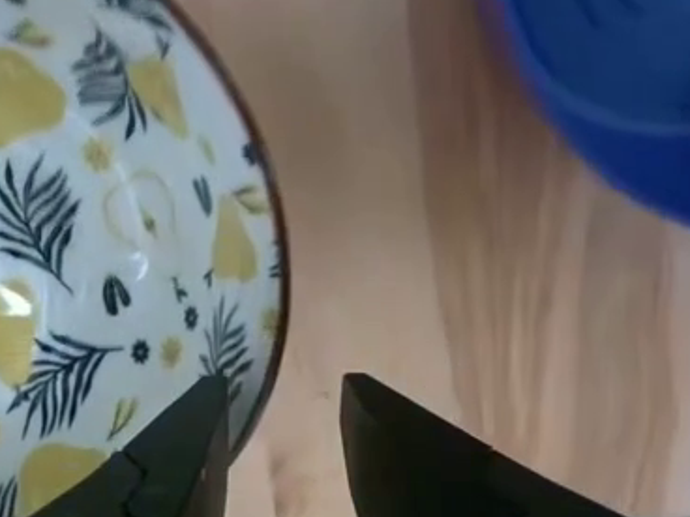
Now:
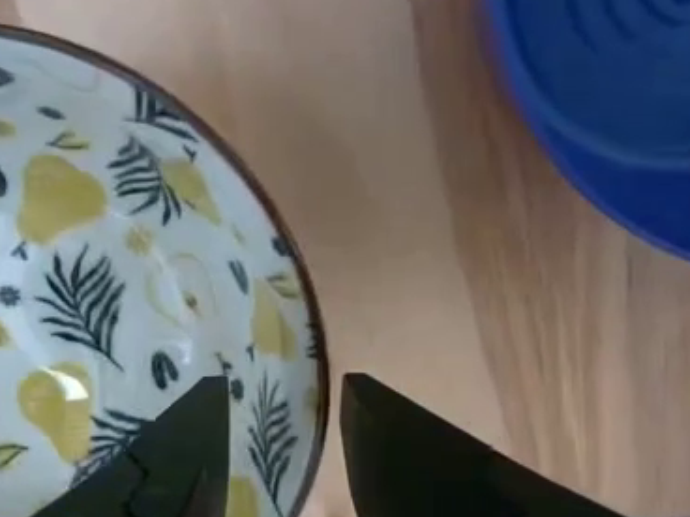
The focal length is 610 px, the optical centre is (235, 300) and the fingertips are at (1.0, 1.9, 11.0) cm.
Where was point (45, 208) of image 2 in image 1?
out of view
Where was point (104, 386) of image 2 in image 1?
[51, 309]
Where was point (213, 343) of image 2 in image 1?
[169, 269]
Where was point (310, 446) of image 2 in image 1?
[264, 370]
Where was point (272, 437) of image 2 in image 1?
[225, 363]
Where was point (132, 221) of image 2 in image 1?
[92, 132]
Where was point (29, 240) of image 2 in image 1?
out of view
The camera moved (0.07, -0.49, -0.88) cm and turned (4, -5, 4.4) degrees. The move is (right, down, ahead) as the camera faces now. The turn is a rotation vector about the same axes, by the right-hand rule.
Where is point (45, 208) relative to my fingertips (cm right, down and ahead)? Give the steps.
Match in image 1: out of view, so can't triangulate
Estimated depth ≈ 14.0 cm
Right of the camera = (x − centre x) × depth ÷ focal length = (45 − 235) × 14.0 ÷ 610 = -4.4 cm
Down from the camera = (y − centre y) × depth ÷ focal length = (208 − 300) × 14.0 ÷ 610 = -2.1 cm
From the fingertips = (right, down, depth) − fingertips = (-4.4, -2.1, 14.0) − (1.0, 1.9, 11.0) = (-5.4, -4.0, 3.0) cm
Between the fingers? no
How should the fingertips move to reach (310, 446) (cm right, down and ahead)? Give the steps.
Match in image 1: (264, 370)
Lens distortion: too large to triangulate
Estimated depth ≈ 10.3 cm
Right of the camera = (x − centre x) × depth ÷ focal length = (310 − 235) × 10.3 ÷ 610 = 1.3 cm
Down from the camera = (y − centre y) × depth ÷ focal length = (446 − 300) × 10.3 ÷ 610 = 2.5 cm
From the fingertips = (right, down, depth) − fingertips = (1.3, 2.5, 10.3) − (1.0, 1.9, 11.0) = (0.3, 0.6, -0.7) cm
Between the fingers? yes
